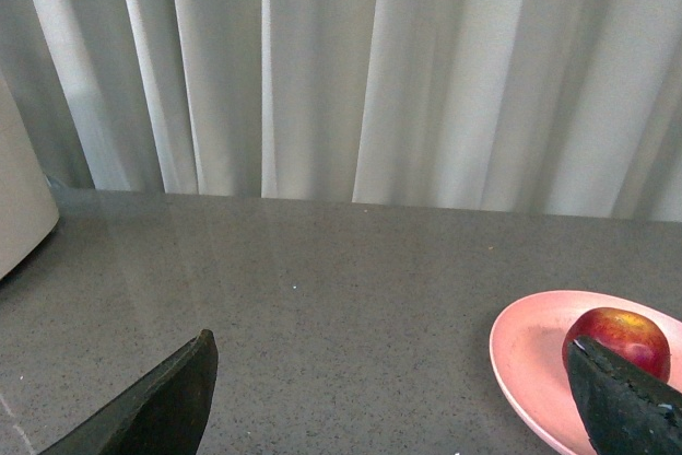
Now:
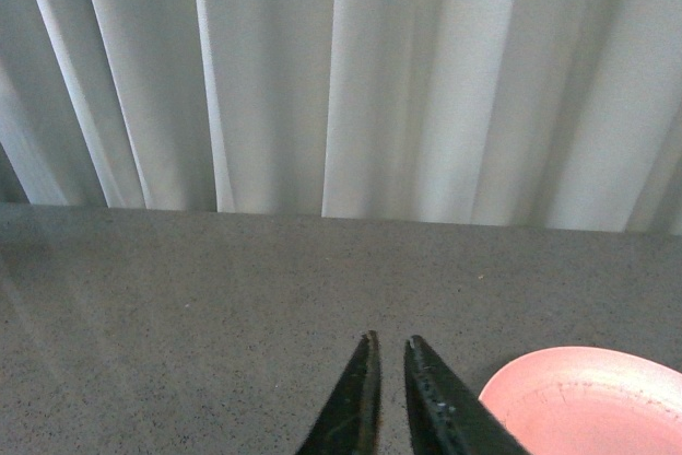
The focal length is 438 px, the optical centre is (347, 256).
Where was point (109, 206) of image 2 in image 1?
[167, 192]
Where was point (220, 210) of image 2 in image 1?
[264, 196]
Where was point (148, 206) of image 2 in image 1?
[201, 192]
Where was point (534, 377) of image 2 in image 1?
[536, 314]
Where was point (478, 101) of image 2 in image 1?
[488, 103]
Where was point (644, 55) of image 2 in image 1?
[623, 67]
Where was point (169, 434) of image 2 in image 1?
[252, 350]
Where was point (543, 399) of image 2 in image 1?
[543, 330]
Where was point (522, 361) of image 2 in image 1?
[528, 300]
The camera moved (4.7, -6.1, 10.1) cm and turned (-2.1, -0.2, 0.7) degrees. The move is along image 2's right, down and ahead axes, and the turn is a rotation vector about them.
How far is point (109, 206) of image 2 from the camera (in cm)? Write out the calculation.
Same point in image 1: (167, 192)
Lens distortion: small
Corrected for the turn = (167, 192) rotated by (2.1, 0.2, -0.7) degrees = (167, 178)
Parallax in x = 167 - 109 = 58 px
Pixels from centre = 167 - 347 = -180 px
Depth = (focal length * move right - pixels from centre * move ahead) / parallax = (438 * 4.7 - (-180) * 10.1) / 58 = (2058.6 - (-1818)) / 58 = 3876.6 / 58 = 66.8 cm
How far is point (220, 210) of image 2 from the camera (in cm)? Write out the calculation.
Same point in image 1: (264, 196)
Lens distortion: small
Corrected for the turn = (264, 196) rotated by (2.1, 0.2, -0.7) degrees = (264, 181)
Parallax in x = 264 - 220 = 44 px
Pixels from centre = 264 - 347 = -83 px
Depth = (focal length * move right - pixels from centre * move ahead) / parallax = (438 * 4.7 - (-83) * 10.1) / 44 = (2058.6 - (-838.3)) / 44 = 2896.9 / 44 = 65.8 cm
